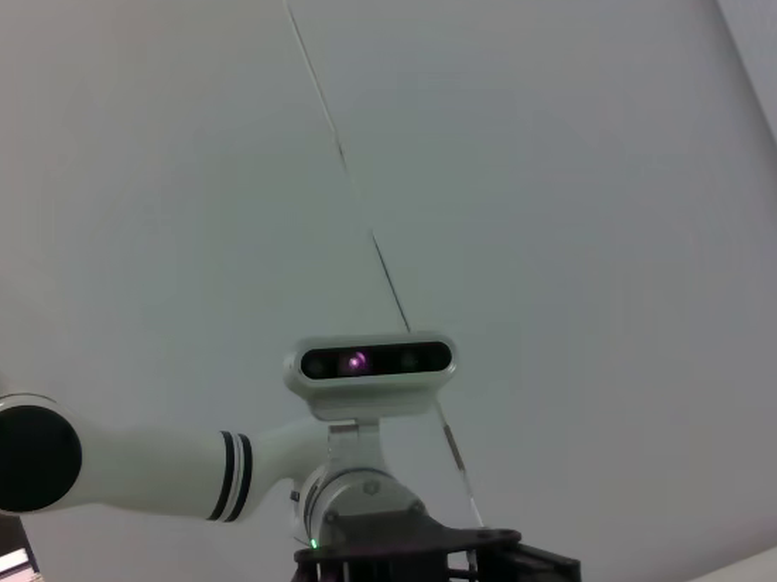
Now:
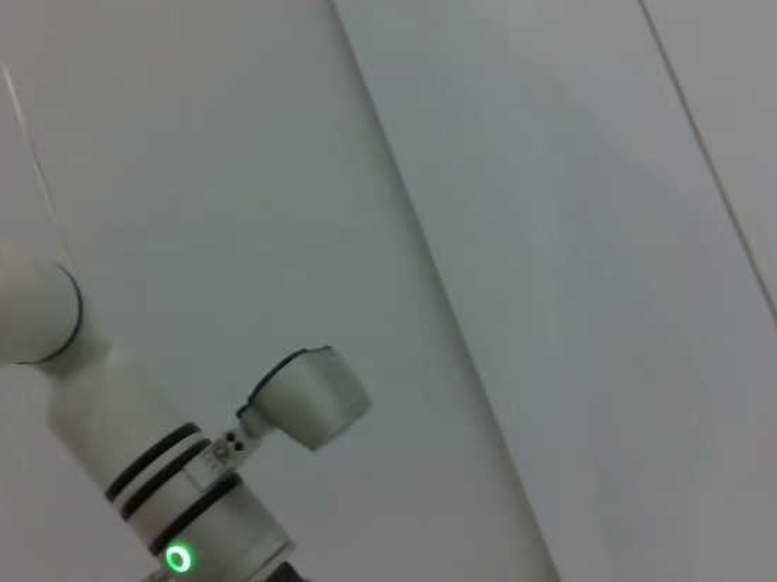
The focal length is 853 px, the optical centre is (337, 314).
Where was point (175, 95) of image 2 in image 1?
out of view
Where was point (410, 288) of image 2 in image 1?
[724, 141]
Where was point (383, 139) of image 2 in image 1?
out of view
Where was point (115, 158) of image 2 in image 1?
[378, 20]
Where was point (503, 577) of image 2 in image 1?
out of view
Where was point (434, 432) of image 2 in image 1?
[752, 311]
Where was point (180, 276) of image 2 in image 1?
[451, 145]
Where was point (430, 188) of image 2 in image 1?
[754, 14]
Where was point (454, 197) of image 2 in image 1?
out of view
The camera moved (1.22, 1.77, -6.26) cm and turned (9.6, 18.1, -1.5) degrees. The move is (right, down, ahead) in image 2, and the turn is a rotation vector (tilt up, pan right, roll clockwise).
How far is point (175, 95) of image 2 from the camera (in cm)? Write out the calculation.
Same point in image 1: out of view, so can't triangulate
Depth by eye ≈ 99.9 cm
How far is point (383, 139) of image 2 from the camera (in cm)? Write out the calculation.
Same point in image 1: out of view, so can't triangulate
Depth by eye ≈ 105.5 cm
